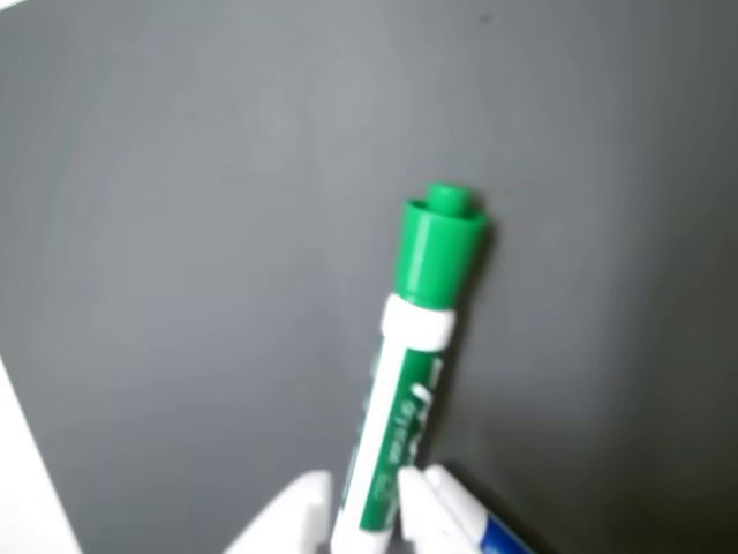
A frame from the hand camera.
Q1. Is there a green marker in view? (Y/N)
A1. Y

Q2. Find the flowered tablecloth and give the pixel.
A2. no flowered tablecloth in this image

